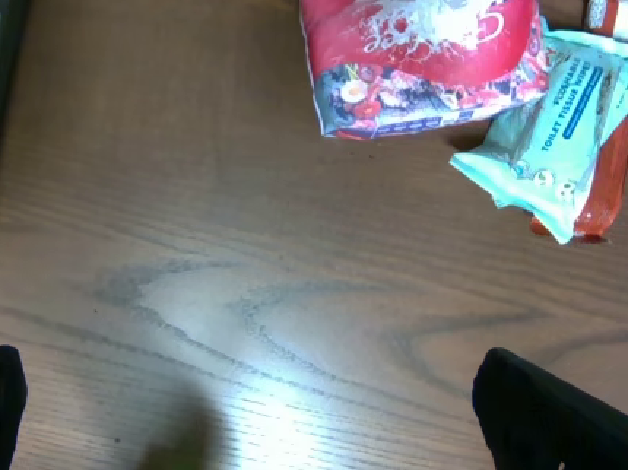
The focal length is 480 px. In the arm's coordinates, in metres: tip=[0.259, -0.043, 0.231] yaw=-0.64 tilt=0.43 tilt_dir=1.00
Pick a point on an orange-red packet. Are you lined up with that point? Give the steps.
Orange-red packet: at (624, 8)
Spot straight below the gripper: (255, 244)
Gap right in the image ≈ 0.233 m
Gap up in the image ≈ 0.158 m
Image right, in the arm's axes = (cos(yaw), sin(yaw)) = (cos(-0.64), sin(-0.64)) = (0.802, -0.597)
Image up, in the arm's axes = (-sin(yaw), cos(yaw)) = (0.597, 0.802)
Move = gap right × image right + gap up × image up = 0.233 × (0.802, -0.597) + 0.158 × (0.597, 0.802) = (0.281, -0.012) m
Target = tip + move = (0.259, -0.043) + (0.281, -0.012) = (0.540, -0.055) m
Length of the move = √(0.281² + (-0.012)²) = 0.281 m
Lined up (within 0.02 m)? 0.281 ≥ 0.02, so no
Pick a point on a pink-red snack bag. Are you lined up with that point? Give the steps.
Pink-red snack bag: at (422, 18)
Spot straight below the gripper: (255, 244)
Gap right in the image ≈ 0.093 m
Gap up in the image ≈ 0.135 m
Image right, in the arm's axes = (cos(yaw), sin(yaw)) = (cos(-0.64), sin(-0.64)) = (0.802, -0.597)
Image up, in the arm's axes = (-sin(yaw), cos(yaw)) = (0.597, 0.802)
Move = gap right × image right + gap up × image up = 0.093 × (0.802, -0.597) + 0.135 × (0.597, 0.802) = (0.155, 0.053) m
Target = tip + move = (0.259, -0.043) + (0.155, 0.053) = (0.414, 0.010) m
Length of the move = √(0.155² + 0.053²) = 0.164 m
Lined up (within 0.02 m)? 0.164 ≥ 0.02, so no
